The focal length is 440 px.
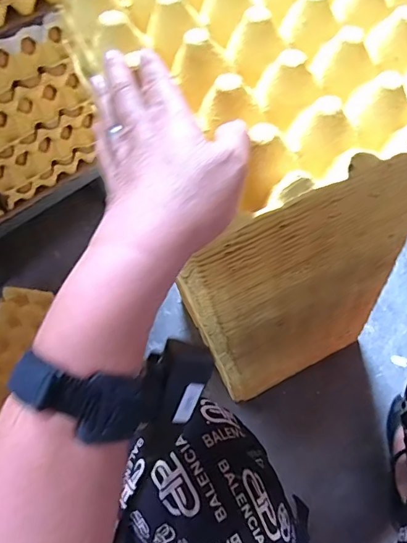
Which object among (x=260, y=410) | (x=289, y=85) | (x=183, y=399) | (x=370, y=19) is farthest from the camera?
(x=260, y=410)

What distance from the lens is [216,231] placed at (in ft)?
0.80

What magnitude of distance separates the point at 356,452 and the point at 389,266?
1.394 ft

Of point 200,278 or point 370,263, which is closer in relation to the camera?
point 200,278

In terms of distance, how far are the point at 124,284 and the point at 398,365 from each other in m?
0.82

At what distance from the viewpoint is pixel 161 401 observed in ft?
0.85

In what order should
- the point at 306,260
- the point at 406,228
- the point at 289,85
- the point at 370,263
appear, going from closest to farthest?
the point at 289,85
the point at 306,260
the point at 406,228
the point at 370,263

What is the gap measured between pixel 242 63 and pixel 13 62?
57.8cm

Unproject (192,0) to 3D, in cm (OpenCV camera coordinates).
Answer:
(-0.7, -23.7, 39.1)

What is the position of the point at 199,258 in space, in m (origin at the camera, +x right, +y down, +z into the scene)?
(-0.002, -0.009, 0.337)

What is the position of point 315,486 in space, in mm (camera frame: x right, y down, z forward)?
(219, 416, 813)

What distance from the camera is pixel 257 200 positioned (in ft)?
0.98

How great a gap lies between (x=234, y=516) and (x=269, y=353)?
32.3 cm

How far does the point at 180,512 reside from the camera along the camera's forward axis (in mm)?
372

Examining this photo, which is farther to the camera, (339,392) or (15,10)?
(339,392)

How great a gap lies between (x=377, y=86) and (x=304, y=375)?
693mm

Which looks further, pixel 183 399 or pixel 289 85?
pixel 289 85

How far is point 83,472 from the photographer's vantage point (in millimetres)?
225

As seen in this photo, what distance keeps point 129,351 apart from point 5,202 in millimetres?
806

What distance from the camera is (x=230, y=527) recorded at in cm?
36.9

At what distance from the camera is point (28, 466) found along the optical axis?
0.707ft

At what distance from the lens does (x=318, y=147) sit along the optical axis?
296 millimetres

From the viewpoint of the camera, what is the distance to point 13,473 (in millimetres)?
215
